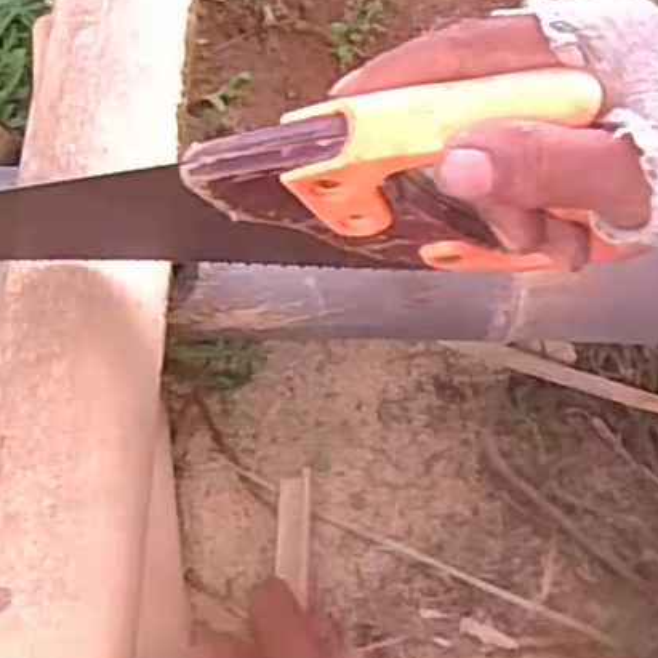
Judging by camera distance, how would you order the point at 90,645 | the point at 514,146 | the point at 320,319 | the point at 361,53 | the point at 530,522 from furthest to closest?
the point at 361,53, the point at 530,522, the point at 320,319, the point at 90,645, the point at 514,146

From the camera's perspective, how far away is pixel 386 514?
59.6cm

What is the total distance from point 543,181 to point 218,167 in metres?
0.113

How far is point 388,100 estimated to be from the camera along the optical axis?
324mm

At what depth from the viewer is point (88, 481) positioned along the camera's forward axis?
0.403 meters

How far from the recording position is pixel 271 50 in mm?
745

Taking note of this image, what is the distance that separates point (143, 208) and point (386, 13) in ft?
1.440

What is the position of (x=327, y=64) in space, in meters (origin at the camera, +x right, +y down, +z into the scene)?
(-0.001, -0.202, 0.734)

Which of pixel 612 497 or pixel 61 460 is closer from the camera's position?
pixel 61 460

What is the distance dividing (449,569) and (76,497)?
0.253 metres

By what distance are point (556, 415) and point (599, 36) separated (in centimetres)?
35.4

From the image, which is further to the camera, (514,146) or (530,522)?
(530,522)

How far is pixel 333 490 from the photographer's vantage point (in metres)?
0.604

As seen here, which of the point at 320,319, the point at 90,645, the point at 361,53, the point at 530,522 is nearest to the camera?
the point at 90,645

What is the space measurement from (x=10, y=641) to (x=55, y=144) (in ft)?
0.730

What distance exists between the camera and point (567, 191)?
29.8 cm

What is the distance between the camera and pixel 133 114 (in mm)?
471

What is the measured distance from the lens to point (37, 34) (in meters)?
0.684

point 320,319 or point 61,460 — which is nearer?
point 61,460

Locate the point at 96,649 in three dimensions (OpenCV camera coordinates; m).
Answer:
(-0.091, 0.123, 0.391)

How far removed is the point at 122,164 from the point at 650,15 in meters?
0.251

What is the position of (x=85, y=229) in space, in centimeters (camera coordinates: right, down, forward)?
(-10.3, -4.2, 40.4)

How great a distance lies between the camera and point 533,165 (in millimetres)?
292
